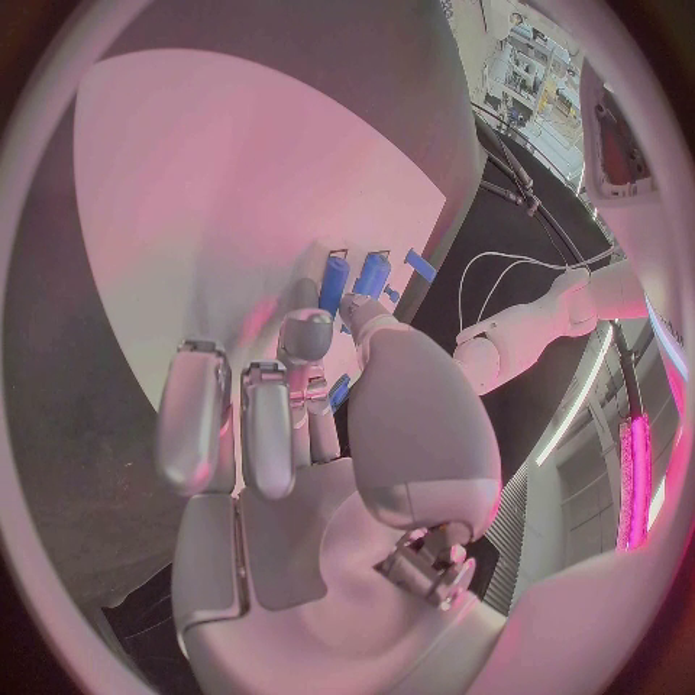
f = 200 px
Depth to the block located at (x=374, y=272), please. (Unit: inches) Round it. Close to 6 inches.
What's the additional depth of the spot at (x=491, y=281) compared with the spot at (x=410, y=177) in inches? Round it. by 16 inches
Camera-to-spot at (x=235, y=162) range in inches? Round it. That's 2 inches.
Kindly provide the distance between the block located at (x=374, y=272) and the spot at (x=267, y=222). (Unit: inches) Round it. I'd say 4 inches.
